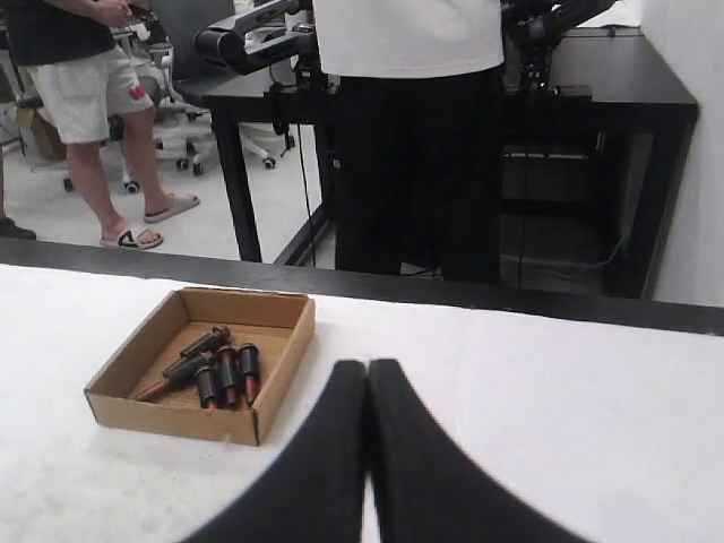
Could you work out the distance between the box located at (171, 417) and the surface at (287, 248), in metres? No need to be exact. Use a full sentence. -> The distance from the box located at (171, 417) to the surface at (287, 248) is 1.7 metres.
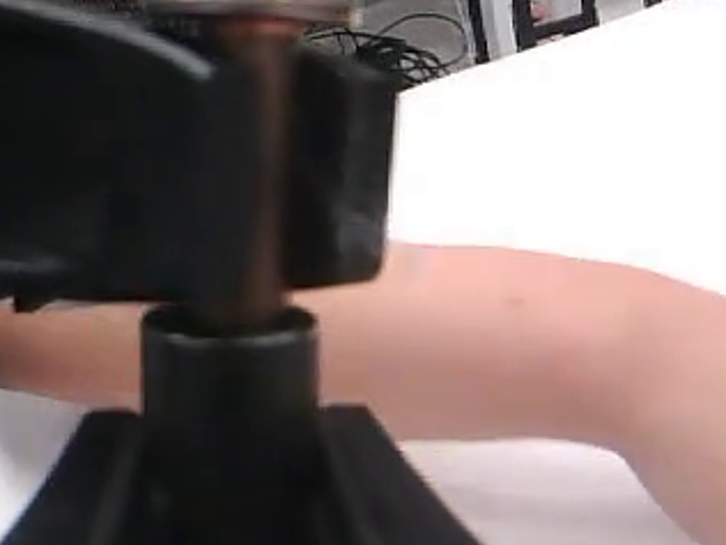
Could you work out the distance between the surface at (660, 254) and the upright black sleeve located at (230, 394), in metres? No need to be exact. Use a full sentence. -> The distance from the surface at (660, 254) to the upright black sleeve located at (230, 394) is 0.4 metres.
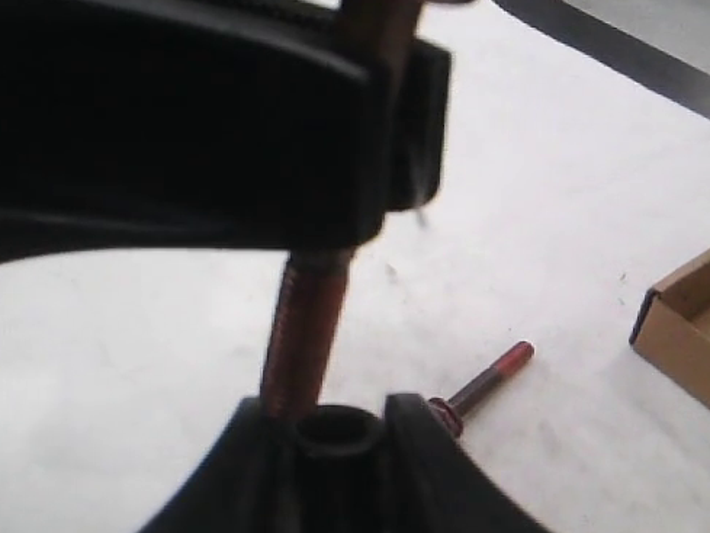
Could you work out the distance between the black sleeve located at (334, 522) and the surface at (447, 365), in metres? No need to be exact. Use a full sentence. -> The distance from the black sleeve located at (334, 522) to the surface at (447, 365) is 0.3 metres.
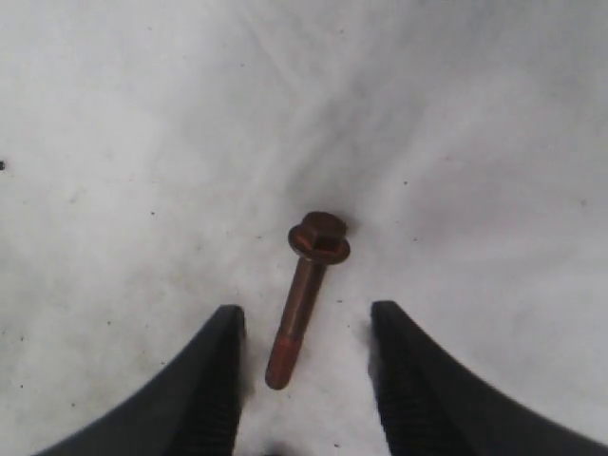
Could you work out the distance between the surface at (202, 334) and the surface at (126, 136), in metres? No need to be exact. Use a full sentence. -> The distance from the surface at (202, 334) to the surface at (126, 136) is 0.1 metres.
